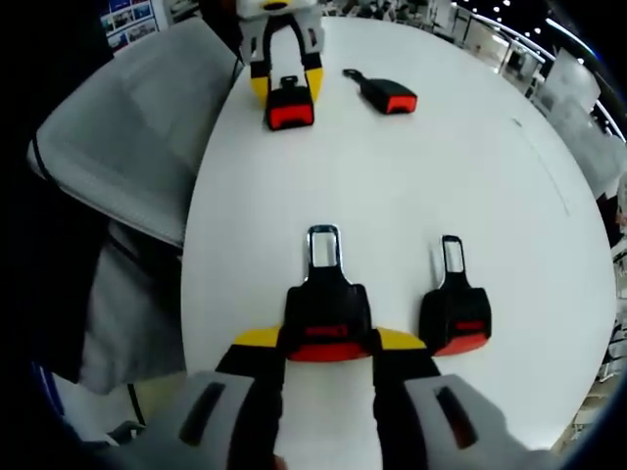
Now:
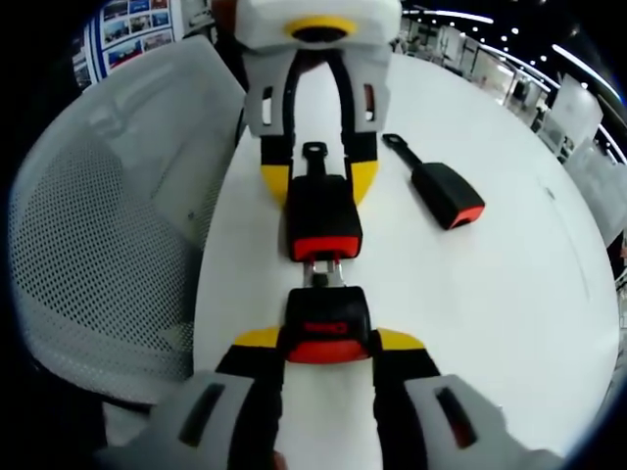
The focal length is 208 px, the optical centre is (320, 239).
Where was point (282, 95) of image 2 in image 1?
[262, 40]
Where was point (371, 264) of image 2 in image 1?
[324, 130]
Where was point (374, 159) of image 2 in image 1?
[320, 66]
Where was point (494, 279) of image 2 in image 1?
[434, 147]
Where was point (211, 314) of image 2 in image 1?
[211, 170]
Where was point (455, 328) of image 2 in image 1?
[394, 166]
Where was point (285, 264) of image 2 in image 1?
[265, 135]
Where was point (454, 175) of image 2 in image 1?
[391, 84]
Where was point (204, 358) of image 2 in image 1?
[201, 197]
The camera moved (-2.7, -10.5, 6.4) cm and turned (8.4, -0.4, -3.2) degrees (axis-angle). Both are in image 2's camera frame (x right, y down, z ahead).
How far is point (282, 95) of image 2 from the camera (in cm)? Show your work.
Same point in image 1: (262, 40)
Lens distortion: too large to triangulate
Depth by eye ~ 10.6 cm
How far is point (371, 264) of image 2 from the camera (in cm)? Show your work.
Same point in image 1: (324, 130)
Lens distortion: too large to triangulate
Depth by eye ~ 15.1 cm
